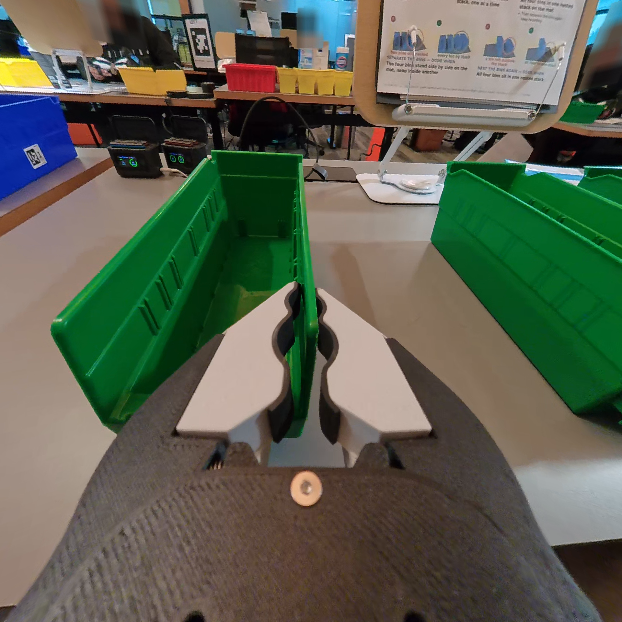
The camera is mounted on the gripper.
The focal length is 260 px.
Query: Of the point at (x=8, y=472) and the point at (x=564, y=270), which one is farther from the camera?
Result: The point at (x=564, y=270).
Query: Measure how much further back the point at (x=284, y=7) is relative to the point at (x=399, y=62). (in cm)
Result: 403.6 centimetres.
Query: What's the distance from my viewpoint to the point at (x=428, y=247)? (in cm)
Result: 37.3 centimetres.
Query: From where the camera sits, does the point at (x=211, y=127) lie nearer than the point at (x=540, y=498)? Answer yes or no.
Result: No.
